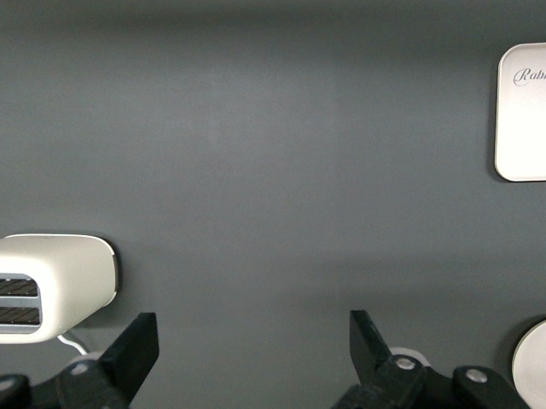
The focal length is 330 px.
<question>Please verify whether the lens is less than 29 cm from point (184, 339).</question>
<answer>no</answer>
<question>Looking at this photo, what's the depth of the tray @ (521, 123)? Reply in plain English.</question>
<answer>Seen from the camera, the tray @ (521, 123) lies at a depth of 55 cm.</answer>
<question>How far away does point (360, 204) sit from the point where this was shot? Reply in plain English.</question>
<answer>Relative to the camera, point (360, 204) sits at a depth of 58 cm.</answer>
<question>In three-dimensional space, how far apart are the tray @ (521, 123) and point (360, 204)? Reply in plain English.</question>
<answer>The actual distance between the tray @ (521, 123) and point (360, 204) is close to 30 cm.</answer>
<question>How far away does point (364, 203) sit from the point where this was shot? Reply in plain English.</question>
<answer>In camera coordinates, point (364, 203) has a depth of 58 cm.</answer>
